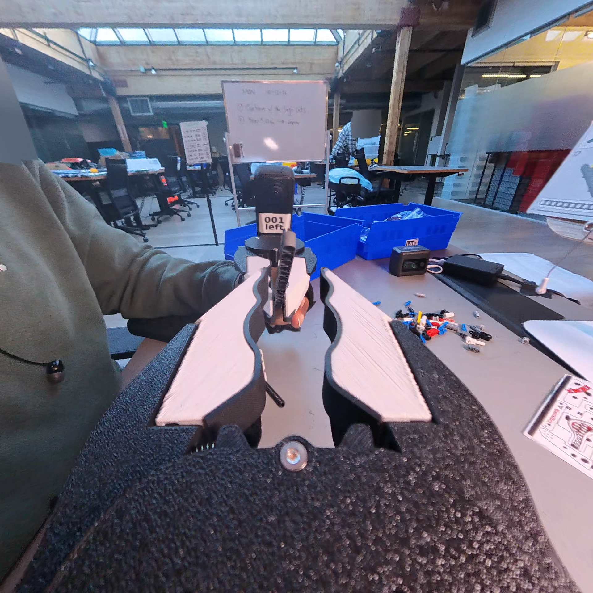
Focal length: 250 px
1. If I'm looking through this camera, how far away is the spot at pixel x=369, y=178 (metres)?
3.520 m
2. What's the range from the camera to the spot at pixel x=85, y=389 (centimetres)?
26.7 cm
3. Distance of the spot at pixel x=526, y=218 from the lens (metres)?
3.967 m
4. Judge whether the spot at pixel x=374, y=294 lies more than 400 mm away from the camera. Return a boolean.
True
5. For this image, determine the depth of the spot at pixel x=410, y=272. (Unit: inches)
22.5 in
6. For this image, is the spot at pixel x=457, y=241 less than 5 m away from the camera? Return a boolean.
True
